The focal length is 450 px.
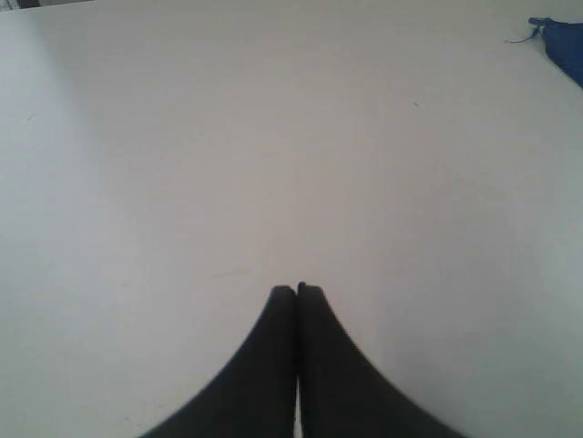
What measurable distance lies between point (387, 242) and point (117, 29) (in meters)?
0.47

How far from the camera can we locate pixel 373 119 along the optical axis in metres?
0.40

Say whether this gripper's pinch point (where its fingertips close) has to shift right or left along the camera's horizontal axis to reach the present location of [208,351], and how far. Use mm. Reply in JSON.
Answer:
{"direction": "left", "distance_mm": 46}

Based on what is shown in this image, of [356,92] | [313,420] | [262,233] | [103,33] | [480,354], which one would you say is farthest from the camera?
[103,33]

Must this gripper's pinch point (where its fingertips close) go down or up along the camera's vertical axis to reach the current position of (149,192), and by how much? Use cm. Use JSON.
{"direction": "up", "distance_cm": 3.7}

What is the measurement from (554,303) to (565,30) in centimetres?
33.3

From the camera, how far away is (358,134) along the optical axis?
380 mm

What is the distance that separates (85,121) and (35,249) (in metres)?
0.16

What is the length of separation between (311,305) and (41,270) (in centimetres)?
25.5

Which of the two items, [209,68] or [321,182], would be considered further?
[209,68]

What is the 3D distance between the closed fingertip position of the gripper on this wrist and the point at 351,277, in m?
0.16

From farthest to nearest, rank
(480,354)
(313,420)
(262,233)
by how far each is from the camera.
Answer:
(262,233)
(480,354)
(313,420)

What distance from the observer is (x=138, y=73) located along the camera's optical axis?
0.49 metres

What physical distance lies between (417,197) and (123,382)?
0.22m

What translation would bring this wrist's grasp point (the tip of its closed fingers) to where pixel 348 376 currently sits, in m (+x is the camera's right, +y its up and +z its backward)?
(0.008, 0.002, 0.044)

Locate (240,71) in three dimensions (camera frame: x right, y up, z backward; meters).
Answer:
(-0.053, 0.135, -0.480)

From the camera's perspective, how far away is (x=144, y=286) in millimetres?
280

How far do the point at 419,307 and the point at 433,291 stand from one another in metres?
0.01

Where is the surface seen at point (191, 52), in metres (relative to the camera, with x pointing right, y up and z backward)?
(-0.113, 0.168, -0.518)

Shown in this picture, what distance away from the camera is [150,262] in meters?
0.29

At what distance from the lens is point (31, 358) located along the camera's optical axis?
249 mm

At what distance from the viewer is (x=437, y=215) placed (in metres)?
0.30

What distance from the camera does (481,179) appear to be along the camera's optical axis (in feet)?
1.08

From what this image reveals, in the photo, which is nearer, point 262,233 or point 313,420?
point 313,420

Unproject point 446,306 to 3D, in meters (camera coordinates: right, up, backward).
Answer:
(0.088, -0.060, -0.253)

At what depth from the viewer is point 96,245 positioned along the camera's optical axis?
0.31m

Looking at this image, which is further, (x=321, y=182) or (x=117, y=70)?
(x=117, y=70)
